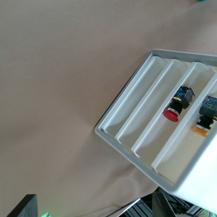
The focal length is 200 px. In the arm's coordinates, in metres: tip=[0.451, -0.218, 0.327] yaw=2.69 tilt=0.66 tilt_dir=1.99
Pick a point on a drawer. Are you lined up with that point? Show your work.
Drawer: pixel (149, 107)
Where the gripper would land, going straight down: (23, 90)
Gap right in the image ≈ 0.260 m
Gap up in the image ≈ -0.060 m
Image right, in the arm's axes = (cos(yaw), sin(yaw)) = (cos(2.69), sin(2.69)) = (-0.900, 0.436)
Image up, in the arm's axes = (-sin(yaw), cos(yaw)) = (-0.436, -0.900)
Move = gap right · image right + gap up · image up = 0.260 · (-0.900, 0.436) + (-0.060) · (-0.436, -0.900) = (-0.208, 0.167) m
Goal = tip + move = (0.451, -0.218) + (-0.208, 0.167) = (0.243, -0.051) m
Length of the move = √((-0.208)² + 0.167²) = 0.267 m
Lined up (within 0.02 m)? 0.267 ≥ 0.02, so no
